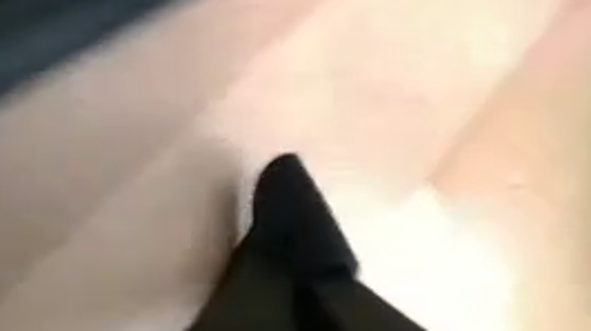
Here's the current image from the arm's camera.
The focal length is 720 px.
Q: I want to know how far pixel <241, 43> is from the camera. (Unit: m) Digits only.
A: 0.112
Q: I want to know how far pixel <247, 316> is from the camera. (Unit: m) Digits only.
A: 0.083
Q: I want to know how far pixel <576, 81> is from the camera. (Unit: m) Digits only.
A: 0.198
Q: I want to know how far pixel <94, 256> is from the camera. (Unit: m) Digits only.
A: 0.097
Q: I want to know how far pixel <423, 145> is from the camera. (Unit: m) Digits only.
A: 0.150
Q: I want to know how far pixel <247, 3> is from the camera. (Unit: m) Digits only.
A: 0.113
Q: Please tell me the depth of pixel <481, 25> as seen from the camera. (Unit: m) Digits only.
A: 0.162
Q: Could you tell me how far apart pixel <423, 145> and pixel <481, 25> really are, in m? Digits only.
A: 0.033
